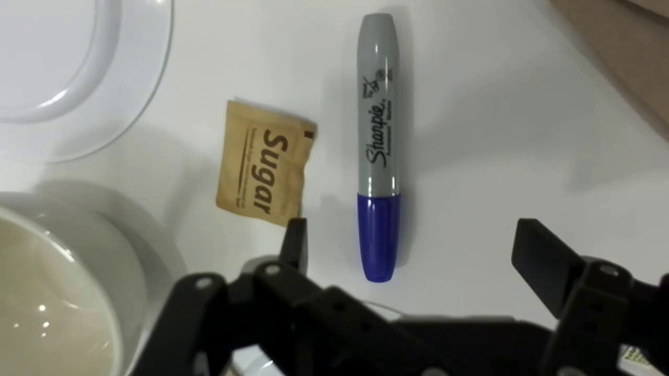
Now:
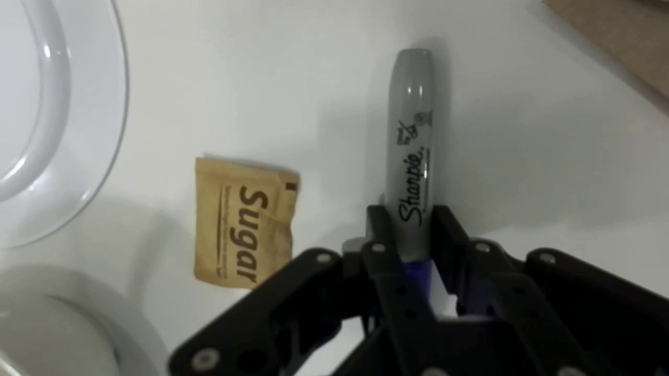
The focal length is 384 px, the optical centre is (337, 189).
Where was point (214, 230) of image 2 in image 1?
[238, 165]
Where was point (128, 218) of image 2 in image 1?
[161, 147]
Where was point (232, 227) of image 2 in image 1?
[254, 165]
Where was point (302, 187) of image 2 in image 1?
[318, 136]
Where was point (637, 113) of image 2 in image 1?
[609, 103]
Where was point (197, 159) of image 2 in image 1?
[229, 101]
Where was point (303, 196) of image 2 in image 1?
[317, 144]
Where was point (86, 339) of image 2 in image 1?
[122, 246]
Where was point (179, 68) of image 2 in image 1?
[219, 18]
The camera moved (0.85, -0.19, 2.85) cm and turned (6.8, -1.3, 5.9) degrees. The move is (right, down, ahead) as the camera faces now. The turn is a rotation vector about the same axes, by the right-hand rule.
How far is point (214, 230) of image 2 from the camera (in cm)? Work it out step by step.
In image 1: (238, 165)
Lens distortion: small
Without the rotation = (238, 165) rotated by (-6.8, 1.3, -5.9) degrees = (248, 220)
Disparity in x = 248 − 214 = 34 px
Pixels from centre = 248 − 337 = -89 px
Depth = (focal length × move right − pixels from centre × move ahead) ÷ disparity = (384 × 0.85 − (-89) × 2.85) ÷ 34 = (326.4 − (-253.65)) ÷ 34 = 580.05 ÷ 34 = 17.1 cm
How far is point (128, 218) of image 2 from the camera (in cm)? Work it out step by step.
In image 1: (161, 147)
Lens distortion: small
Without the rotation = (161, 147) rotated by (-6.8, 1.3, -5.9) degrees = (171, 210)
Disparity in x = 171 − 128 = 43 px
Pixels from centre = 171 − 337 = -166 px
Depth = (focal length × move right − pixels from centre × move ahead) ÷ disparity = (384 × 0.85 − (-166) × 2.85) ÷ 43 = (326.4 − (-473.1)) ÷ 43 = 799.5 ÷ 43 = 18.6 cm
